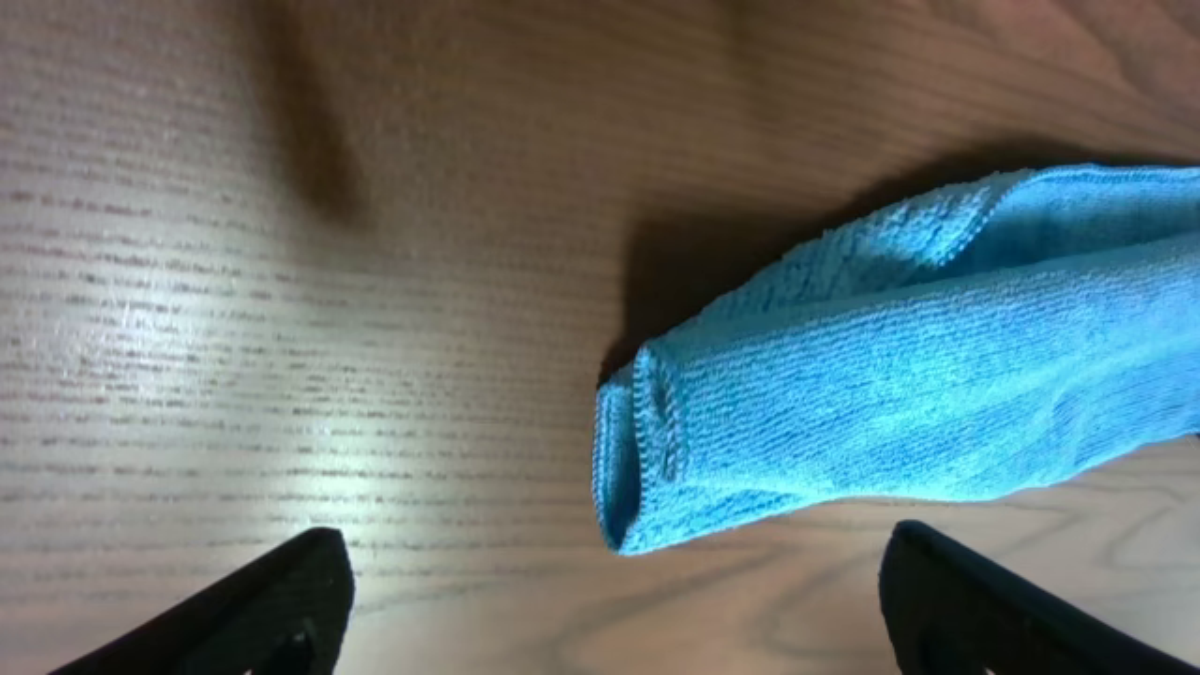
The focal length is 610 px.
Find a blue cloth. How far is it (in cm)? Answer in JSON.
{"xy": [951, 357], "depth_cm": 15.6}
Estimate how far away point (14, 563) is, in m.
0.14
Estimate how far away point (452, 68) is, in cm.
12.4
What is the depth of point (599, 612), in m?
0.21
